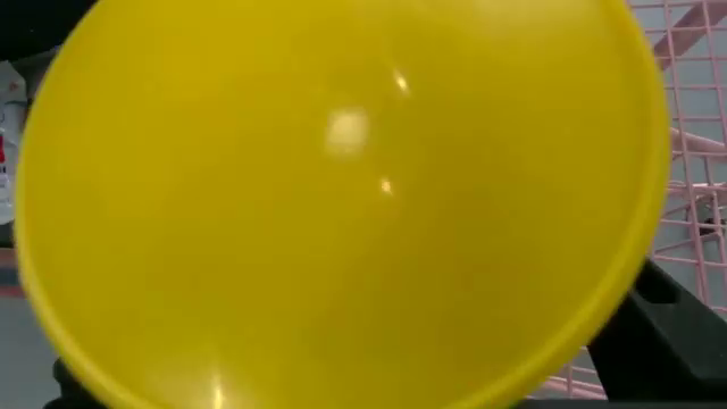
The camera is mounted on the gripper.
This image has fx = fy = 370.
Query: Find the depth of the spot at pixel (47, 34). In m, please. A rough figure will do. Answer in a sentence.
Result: The camera is separated from the spot at pixel (47, 34) by 0.50 m.
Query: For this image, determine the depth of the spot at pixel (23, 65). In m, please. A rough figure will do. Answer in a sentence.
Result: The estimated depth of the spot at pixel (23, 65) from the camera is 0.51 m.
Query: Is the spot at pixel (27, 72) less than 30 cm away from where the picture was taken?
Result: No
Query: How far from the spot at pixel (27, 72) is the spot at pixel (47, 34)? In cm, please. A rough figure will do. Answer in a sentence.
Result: The real-world distance between the spot at pixel (47, 34) and the spot at pixel (27, 72) is approximately 6 cm.
